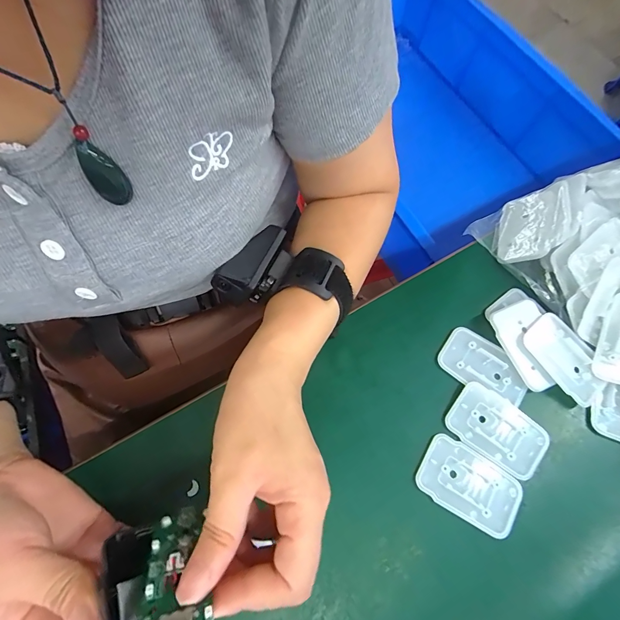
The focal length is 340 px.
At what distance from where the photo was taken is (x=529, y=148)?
596 mm

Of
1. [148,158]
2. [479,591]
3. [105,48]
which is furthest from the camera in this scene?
[479,591]

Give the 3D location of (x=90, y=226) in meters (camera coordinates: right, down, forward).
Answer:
(-0.117, -0.044, 0.181)

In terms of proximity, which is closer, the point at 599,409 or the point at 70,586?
the point at 70,586

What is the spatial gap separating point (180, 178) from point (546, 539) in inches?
12.70

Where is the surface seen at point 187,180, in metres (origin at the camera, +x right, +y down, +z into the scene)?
(-0.065, -0.069, 0.180)

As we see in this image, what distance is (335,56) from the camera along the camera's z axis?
6.90 inches

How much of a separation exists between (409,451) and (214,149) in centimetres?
23.8

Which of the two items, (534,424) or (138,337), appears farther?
(138,337)

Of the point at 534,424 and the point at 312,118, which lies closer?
the point at 312,118

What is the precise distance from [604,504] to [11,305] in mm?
405

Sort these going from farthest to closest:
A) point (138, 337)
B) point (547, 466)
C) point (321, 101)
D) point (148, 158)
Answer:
point (138, 337) → point (547, 466) → point (321, 101) → point (148, 158)

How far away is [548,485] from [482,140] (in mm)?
652

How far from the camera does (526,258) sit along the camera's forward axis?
28.9 cm

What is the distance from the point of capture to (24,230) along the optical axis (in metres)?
0.17

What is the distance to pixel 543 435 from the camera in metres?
0.25

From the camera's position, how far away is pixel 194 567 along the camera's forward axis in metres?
0.15

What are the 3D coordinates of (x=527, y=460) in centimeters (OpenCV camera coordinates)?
(15.8, 10.9, 24.6)

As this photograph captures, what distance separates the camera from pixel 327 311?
226mm

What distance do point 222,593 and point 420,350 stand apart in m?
0.21

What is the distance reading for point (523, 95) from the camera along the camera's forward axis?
57.8cm

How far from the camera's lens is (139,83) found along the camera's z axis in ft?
0.46

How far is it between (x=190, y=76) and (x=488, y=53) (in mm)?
697
